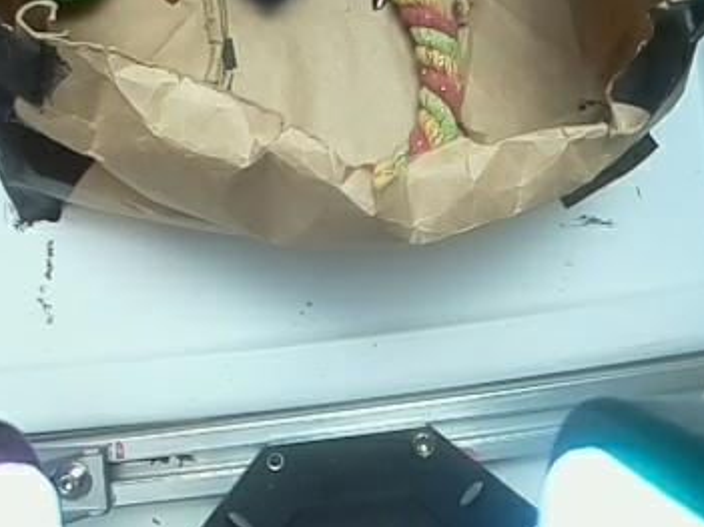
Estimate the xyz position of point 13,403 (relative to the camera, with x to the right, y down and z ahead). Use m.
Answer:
(-0.150, 0.064, 0.282)

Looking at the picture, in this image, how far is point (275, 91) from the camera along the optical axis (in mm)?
290

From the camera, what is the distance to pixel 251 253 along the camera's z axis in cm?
29.3

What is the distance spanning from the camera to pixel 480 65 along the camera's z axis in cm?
30.1

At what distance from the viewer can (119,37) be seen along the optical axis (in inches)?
11.08

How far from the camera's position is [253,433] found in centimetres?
29.5

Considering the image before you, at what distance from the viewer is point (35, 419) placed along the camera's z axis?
0.283 metres

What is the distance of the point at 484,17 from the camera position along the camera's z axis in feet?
0.988

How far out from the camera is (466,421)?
0.303 meters

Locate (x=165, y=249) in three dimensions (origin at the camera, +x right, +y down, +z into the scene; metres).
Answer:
(-0.083, -0.006, 0.290)

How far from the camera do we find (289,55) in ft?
0.959

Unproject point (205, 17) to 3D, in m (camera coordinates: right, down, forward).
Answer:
(-0.065, -0.111, 0.288)
